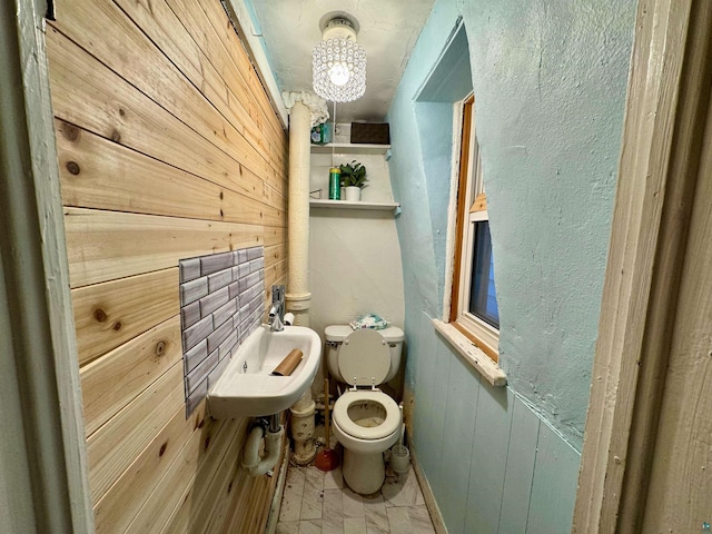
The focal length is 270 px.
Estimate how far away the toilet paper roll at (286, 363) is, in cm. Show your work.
Edges: (300, 349), (275, 376)
Actual span ~ 13.3 cm
Span in pixels = sqrt((300 - 275)**2 + (376 - 349)**2) = 37 px
Depth = focal length * actual span / span in pixels = 270 * 13.3 / 37 = 97.1 cm
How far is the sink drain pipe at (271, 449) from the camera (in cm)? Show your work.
Edges: (270, 416), (259, 476)
Actual span ~ 23.2 cm
Span in pixels = sqrt((270 - 259)**2 + (476 - 416)**2) = 61 px
Depth = focal length * actual span / span in pixels = 270 * 23.2 / 61 = 102.7 cm
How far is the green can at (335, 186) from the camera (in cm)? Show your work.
Edges: (335, 167), (334, 200)
Actual span ~ 22.9 cm
Span in pixels = sqrt((335 - 334)**2 + (200 - 167)**2) = 33 px
Depth = focal length * actual span / span in pixels = 270 * 22.9 / 33 = 187.4 cm
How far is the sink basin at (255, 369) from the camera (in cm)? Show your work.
Edges: (301, 326), (241, 418)
Actual span ~ 31.6 cm
Span in pixels = sqrt((301 - 241)**2 + (418 - 326)**2) = 110 px
Depth = focal length * actual span / span in pixels = 270 * 31.6 / 110 = 77.6 cm
